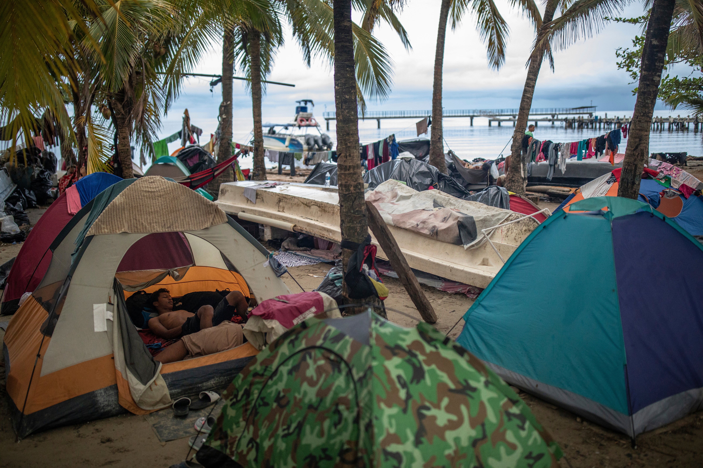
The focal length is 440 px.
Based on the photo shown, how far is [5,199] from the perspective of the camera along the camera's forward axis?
11.8 m

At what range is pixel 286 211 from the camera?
30.7 ft

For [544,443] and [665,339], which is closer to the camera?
[544,443]

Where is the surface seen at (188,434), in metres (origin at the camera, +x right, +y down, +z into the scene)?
(-1.27, 1.57, 3.46)

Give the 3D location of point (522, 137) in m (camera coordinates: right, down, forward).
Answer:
(4.38, -2.48, 11.36)

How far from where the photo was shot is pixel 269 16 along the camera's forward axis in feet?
31.7

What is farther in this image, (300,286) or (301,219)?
(301,219)

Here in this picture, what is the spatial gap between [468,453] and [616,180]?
7.57m

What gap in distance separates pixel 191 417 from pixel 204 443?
896mm

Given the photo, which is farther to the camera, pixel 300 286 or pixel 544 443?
pixel 300 286

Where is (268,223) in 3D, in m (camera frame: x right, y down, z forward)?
(-1.77, -0.22, 9.41)

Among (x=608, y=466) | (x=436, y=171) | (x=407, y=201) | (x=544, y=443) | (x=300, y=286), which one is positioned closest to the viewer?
(x=544, y=443)

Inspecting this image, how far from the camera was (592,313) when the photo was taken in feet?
11.7

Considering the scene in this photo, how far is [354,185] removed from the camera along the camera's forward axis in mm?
4191

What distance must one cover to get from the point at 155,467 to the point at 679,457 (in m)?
3.64

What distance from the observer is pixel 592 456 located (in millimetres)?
3131

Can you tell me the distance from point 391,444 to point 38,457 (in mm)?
2708

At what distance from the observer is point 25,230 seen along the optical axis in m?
10.3

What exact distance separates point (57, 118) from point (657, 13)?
20.1ft

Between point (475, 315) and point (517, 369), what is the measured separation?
2.07ft

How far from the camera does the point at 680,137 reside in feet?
162

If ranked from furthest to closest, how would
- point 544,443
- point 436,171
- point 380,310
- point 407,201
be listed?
point 436,171 > point 407,201 > point 380,310 > point 544,443

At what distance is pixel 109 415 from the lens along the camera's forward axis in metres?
3.67
